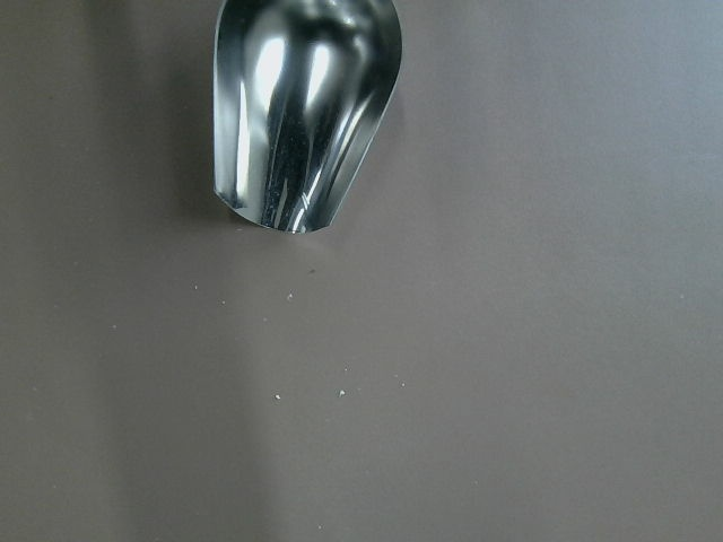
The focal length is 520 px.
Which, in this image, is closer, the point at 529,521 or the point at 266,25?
the point at 266,25

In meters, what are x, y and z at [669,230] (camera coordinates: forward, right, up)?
(0.323, 0.190, 0.024)

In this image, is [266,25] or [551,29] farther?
[551,29]

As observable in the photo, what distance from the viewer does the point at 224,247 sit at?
31.2cm

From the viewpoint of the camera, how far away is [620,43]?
1.029ft

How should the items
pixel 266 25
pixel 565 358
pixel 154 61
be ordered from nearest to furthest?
pixel 266 25 → pixel 154 61 → pixel 565 358

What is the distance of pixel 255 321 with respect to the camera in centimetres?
31.6

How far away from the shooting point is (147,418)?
31.7 cm

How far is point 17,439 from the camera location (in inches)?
12.39

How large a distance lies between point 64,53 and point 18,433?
0.227m

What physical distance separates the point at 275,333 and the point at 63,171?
0.512 ft

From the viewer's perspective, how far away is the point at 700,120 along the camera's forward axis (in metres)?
0.319

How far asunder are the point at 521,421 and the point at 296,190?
199 millimetres

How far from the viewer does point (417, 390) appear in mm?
323

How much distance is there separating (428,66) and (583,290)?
0.545 feet

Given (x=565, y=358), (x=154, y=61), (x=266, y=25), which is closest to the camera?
(x=266, y=25)

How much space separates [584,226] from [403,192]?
0.372 feet

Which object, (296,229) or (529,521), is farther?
(529,521)

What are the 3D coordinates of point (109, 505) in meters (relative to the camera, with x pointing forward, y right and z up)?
(0.320, -0.156, -0.145)

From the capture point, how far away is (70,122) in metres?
0.304

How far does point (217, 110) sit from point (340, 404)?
0.608ft

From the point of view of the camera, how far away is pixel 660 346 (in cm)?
32.8

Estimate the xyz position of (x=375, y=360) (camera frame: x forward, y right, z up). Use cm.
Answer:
(32.1, 0.8, -5.6)
